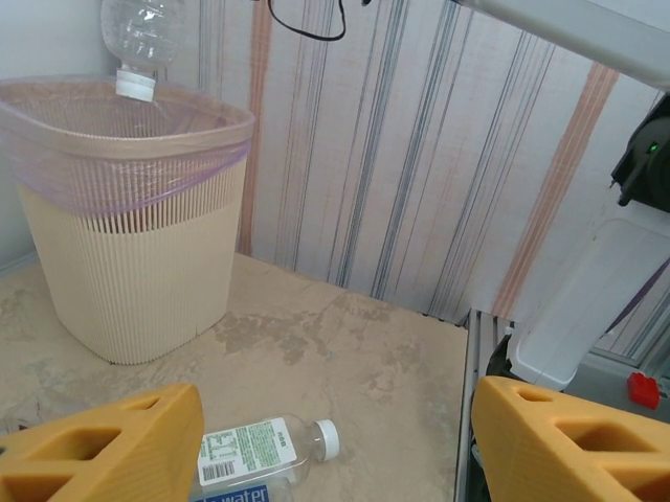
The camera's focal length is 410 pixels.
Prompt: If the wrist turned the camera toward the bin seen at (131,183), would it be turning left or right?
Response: Left.

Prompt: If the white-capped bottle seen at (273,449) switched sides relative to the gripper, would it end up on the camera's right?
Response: Yes.

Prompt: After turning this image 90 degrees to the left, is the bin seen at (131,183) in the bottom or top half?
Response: Bottom.

